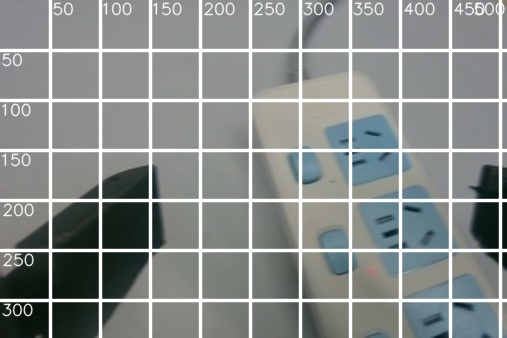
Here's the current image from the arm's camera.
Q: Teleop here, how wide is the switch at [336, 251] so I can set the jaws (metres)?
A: Around 0.010 metres across.
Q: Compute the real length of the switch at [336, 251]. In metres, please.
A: around 0.018 metres
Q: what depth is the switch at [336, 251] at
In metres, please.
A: I'd say 0.136 metres.
